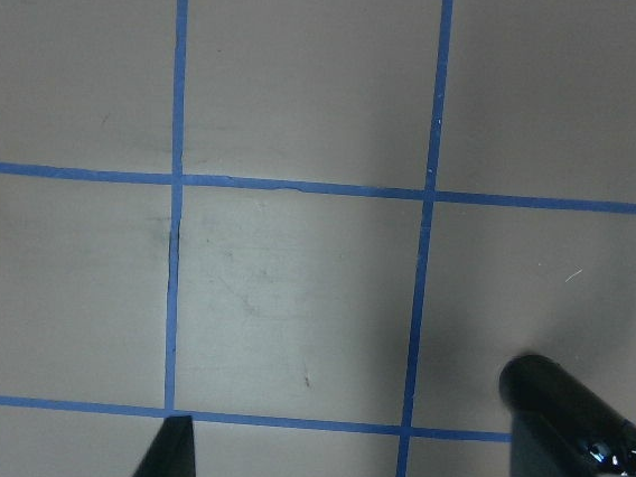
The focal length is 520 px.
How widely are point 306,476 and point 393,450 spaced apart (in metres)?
0.094

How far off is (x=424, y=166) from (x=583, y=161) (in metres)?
0.149

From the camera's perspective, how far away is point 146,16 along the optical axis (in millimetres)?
473

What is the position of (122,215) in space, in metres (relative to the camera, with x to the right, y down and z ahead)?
(-0.189, -0.022, 0.498)

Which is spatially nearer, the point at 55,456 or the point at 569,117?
the point at 569,117

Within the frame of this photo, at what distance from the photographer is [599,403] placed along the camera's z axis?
40.2 cm

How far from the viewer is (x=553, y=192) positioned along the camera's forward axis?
493 mm

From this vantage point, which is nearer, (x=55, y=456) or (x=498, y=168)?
(x=498, y=168)

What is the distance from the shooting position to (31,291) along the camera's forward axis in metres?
0.508

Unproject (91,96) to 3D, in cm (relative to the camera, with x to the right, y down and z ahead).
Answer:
(-21.3, -13.3, 48.3)

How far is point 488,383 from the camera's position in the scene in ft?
1.704

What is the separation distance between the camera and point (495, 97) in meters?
0.482

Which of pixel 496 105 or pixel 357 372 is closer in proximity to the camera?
pixel 496 105

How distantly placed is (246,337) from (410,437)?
19.4 cm

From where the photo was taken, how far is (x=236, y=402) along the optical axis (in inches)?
20.59

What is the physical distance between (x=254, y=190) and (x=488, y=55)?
250 mm

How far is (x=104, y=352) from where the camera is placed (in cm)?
51.6

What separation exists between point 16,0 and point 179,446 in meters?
0.499

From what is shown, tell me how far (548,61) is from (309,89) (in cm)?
22.0

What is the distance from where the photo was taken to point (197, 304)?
510 mm

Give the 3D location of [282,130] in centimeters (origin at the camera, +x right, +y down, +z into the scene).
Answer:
(-3.3, -10.2, 48.7)
